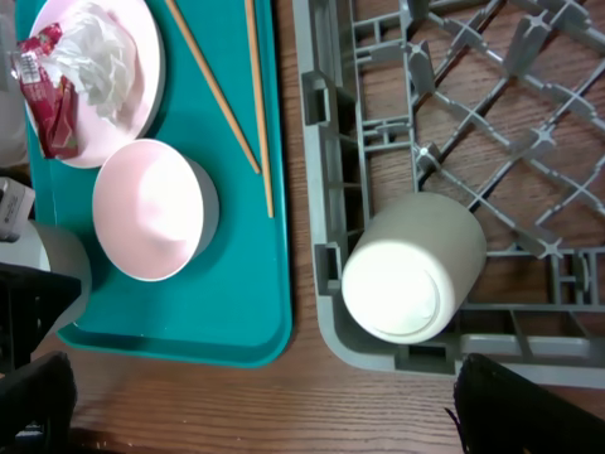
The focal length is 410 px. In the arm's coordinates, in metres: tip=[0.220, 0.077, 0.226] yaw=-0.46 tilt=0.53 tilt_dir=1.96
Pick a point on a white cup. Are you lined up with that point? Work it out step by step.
White cup: at (411, 284)
Spot straight below the gripper: (363, 276)
Gap right in the image ≈ 0.023 m
Gap up in the image ≈ -0.002 m
Image right, in the arm's axes = (cos(yaw), sin(yaw)) = (cos(-0.46), sin(-0.46)) = (0.896, -0.444)
Image up, in the arm's axes = (-sin(yaw), cos(yaw)) = (0.444, 0.896)
Move = gap right × image right + gap up × image up = 0.023 × (0.896, -0.444) + (-0.002) × (0.444, 0.896) = (0.020, -0.012) m
Goal = tip + move = (0.220, 0.077) + (0.020, -0.012) = (0.240, 0.065) m
Length of the move = √(0.020² + (-0.012)²) = 0.023 m
Lined up (within 0.02 m)? 0.023 ≥ 0.02, so no
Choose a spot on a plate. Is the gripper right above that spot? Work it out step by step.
Plate: at (122, 120)
Spot straight below the gripper: (363, 276)
Gap right in the image ≈ -0.255 m
Gap up in the image ≈ 0.110 m
Image right, in the arm's axes = (cos(yaw), sin(yaw)) = (cos(-0.46), sin(-0.46)) = (0.896, -0.444)
Image up, in the arm's axes = (-sin(yaw), cos(yaw)) = (0.444, 0.896)
Move = gap right × image right + gap up × image up = -0.255 × (0.896, -0.444) + 0.110 × (0.444, 0.896) = (-0.180, 0.212) m
Goal = tip + move = (0.220, 0.077) + (-0.180, 0.212) = (0.040, 0.289) m
Length of the move = √((-0.180)² + 0.212²) = 0.278 m
Lined up (within 0.02 m)? 0.278 ≥ 0.02, so no
